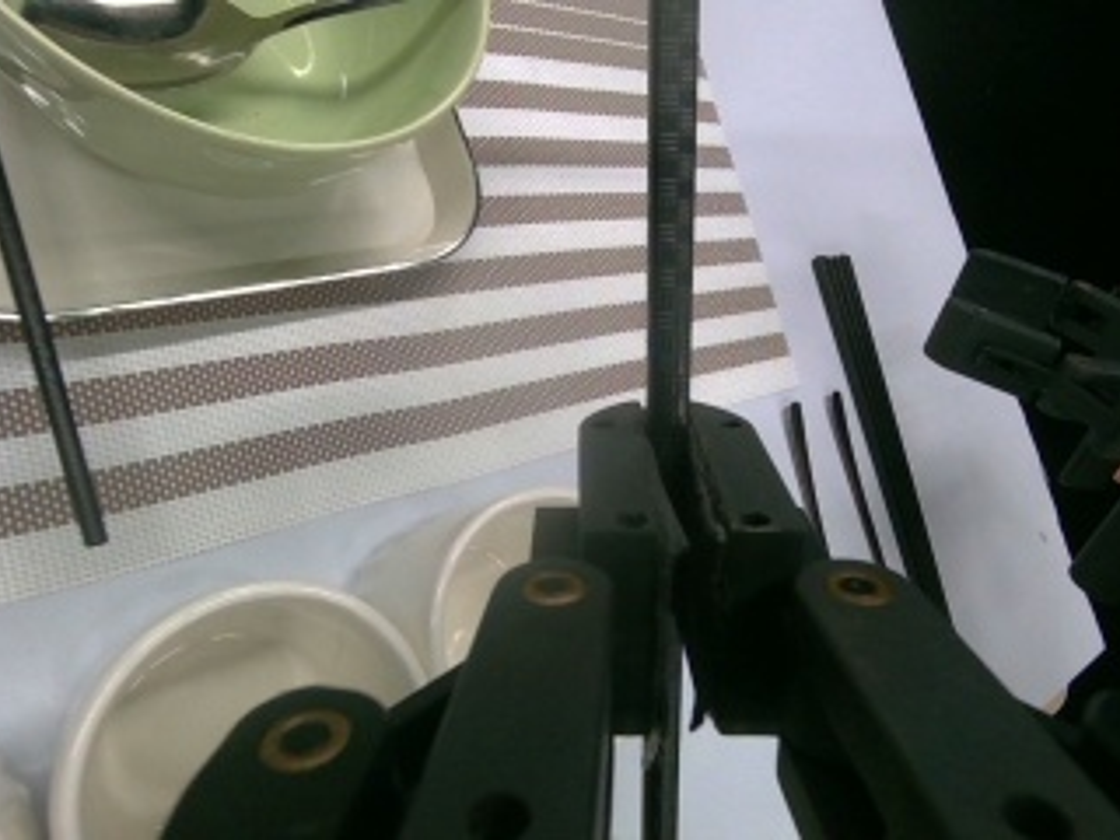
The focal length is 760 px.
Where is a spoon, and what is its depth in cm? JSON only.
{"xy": [155, 43], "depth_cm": 18.1}
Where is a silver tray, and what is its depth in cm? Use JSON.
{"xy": [138, 243], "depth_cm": 19.6}
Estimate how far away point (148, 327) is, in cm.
19.6
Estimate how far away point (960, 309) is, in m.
0.266
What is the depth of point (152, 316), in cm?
19.8
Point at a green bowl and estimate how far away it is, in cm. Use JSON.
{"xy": [344, 82], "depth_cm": 22.3}
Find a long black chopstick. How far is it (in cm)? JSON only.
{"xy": [8, 253], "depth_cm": 16.2}
